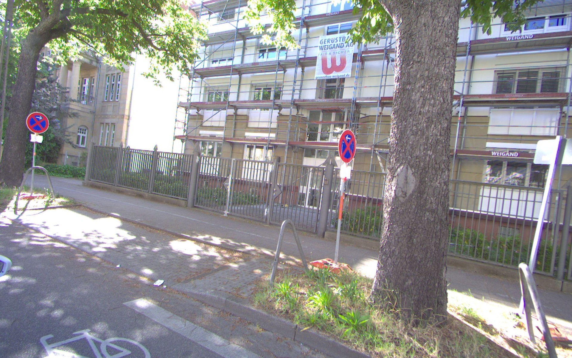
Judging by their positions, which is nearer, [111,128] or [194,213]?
[194,213]

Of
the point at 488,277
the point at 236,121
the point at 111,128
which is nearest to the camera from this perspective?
the point at 488,277

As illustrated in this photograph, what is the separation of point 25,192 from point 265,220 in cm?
777

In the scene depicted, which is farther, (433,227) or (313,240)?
(313,240)

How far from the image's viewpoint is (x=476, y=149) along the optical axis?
11.6 meters

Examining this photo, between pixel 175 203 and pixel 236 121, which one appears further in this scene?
pixel 236 121

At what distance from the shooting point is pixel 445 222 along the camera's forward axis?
3.21 meters

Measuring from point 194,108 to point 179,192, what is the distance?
8.81 metres

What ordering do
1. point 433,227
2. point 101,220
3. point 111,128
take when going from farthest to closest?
point 111,128, point 101,220, point 433,227

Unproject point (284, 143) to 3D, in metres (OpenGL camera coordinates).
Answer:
(-0.13, 2.11, -14.84)

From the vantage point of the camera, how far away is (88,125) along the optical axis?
25421 millimetres

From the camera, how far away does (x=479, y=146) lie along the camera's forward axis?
11.7m

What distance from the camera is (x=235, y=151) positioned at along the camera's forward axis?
58.2 feet

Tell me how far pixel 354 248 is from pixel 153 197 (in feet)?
28.1

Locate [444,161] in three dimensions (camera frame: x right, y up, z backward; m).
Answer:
(1.70, 0.26, -3.17)

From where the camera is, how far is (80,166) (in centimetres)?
2266

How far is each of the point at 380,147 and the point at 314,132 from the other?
5.19 m

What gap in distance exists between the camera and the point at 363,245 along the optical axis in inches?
307

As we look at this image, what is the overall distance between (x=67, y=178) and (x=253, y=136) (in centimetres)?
1257

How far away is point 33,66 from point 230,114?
31.9 ft

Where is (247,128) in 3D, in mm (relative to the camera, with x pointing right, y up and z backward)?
(-2382, 3328, -17386)

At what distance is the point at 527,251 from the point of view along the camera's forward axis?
7349 millimetres

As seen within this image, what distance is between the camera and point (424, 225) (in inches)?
125
